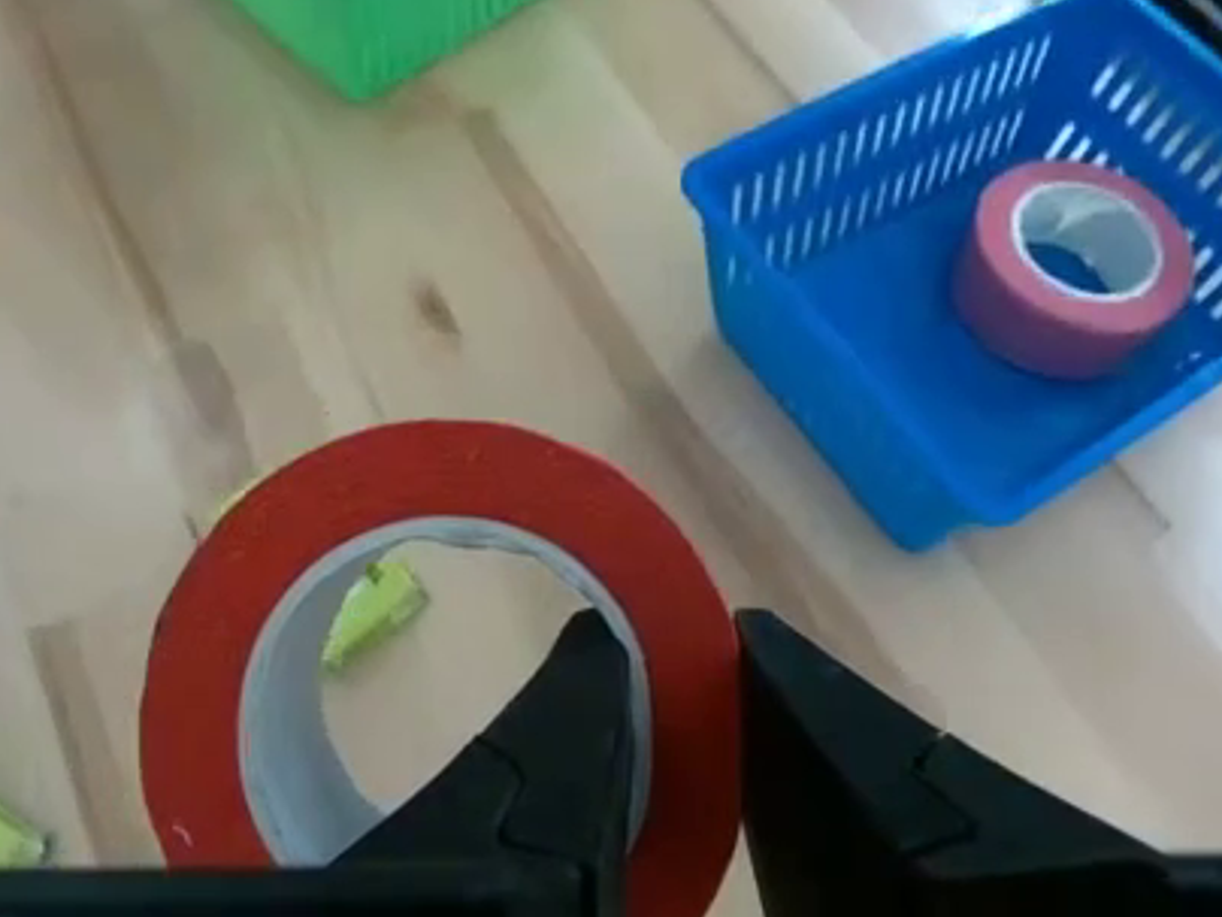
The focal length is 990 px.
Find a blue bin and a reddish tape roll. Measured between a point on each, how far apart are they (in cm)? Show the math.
Blue bin: at (833, 198), depth ≈ 27.8 cm
Reddish tape roll: at (1069, 204), depth ≈ 28.5 cm
Gap across the image ≈ 7.0 cm
Depth gap = 28.5 - 27.8 = 0.7 cm
Distance = √(gap across the image² + depth gap²) = √(7.0² + 0.7²) = 7.0 cm
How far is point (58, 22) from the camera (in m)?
0.329
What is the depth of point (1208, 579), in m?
0.260
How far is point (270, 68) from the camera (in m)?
0.324
